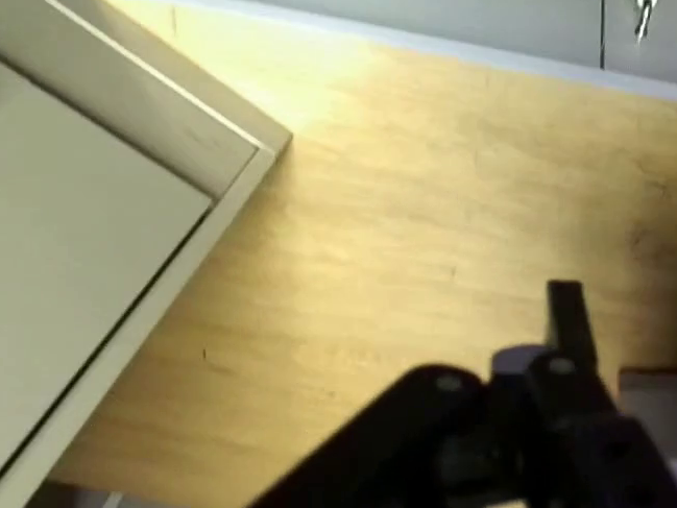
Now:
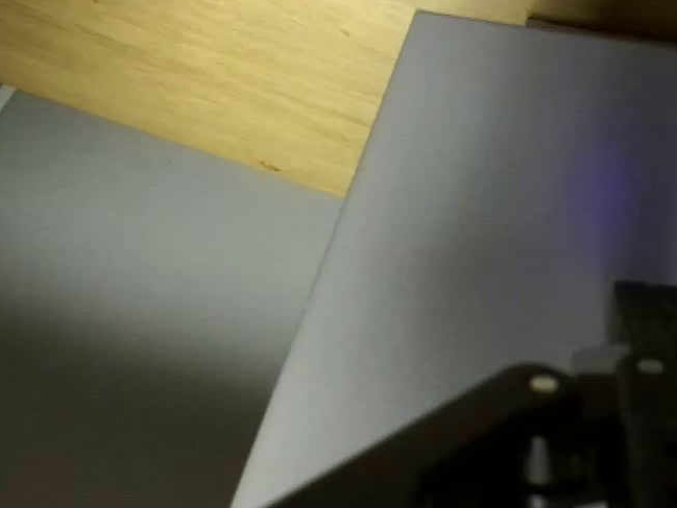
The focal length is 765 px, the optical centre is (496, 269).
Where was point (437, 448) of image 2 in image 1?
on the gripper
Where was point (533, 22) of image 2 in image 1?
[627, 376]
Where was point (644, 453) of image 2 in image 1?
on the gripper
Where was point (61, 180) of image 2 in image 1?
out of view
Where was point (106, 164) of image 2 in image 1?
out of view
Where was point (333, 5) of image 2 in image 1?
hidden
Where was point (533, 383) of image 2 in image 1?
on the gripper
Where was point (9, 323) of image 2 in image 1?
out of view
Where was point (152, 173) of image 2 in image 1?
out of view
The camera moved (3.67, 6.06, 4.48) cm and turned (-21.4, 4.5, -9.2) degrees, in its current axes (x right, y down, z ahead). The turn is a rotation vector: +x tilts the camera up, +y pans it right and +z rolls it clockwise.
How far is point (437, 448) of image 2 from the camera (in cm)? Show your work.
In image 1: it moves with the camera, so can't triangulate
Depth ≈ 10.3 cm
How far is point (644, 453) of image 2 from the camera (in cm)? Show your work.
In image 1: it moves with the camera, so can't triangulate
Depth ≈ 9.7 cm
